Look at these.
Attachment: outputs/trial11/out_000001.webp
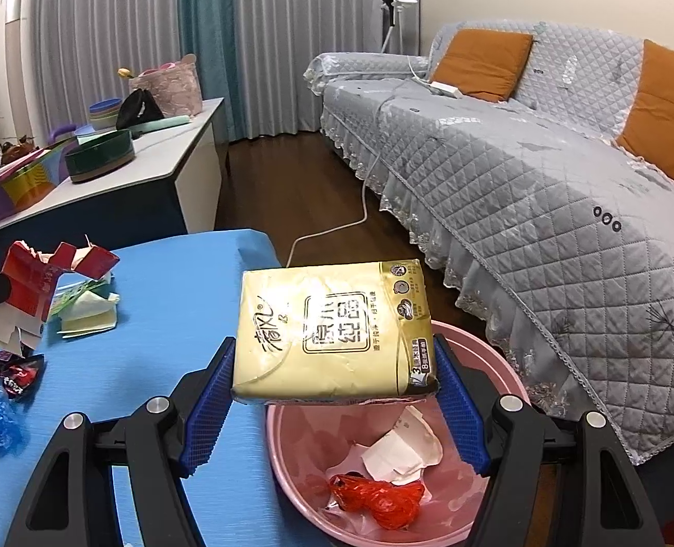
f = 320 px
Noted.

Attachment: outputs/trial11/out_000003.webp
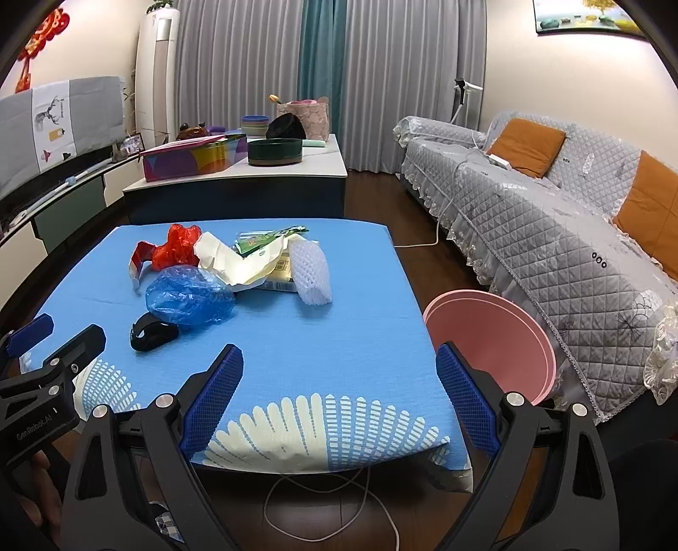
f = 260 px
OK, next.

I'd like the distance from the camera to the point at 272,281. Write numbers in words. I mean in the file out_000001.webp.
five inches
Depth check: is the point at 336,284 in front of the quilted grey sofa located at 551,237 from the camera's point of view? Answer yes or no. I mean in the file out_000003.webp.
yes
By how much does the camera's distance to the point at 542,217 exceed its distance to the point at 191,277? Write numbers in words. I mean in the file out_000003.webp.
ten inches
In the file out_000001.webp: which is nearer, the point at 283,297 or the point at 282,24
the point at 283,297
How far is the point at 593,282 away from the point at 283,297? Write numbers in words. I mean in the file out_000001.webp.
sixteen inches
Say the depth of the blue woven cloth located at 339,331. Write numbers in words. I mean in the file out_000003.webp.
twelve inches
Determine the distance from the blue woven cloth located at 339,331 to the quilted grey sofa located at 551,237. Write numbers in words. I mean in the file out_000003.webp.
twenty-three inches
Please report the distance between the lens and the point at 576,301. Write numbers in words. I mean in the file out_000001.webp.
fourteen inches
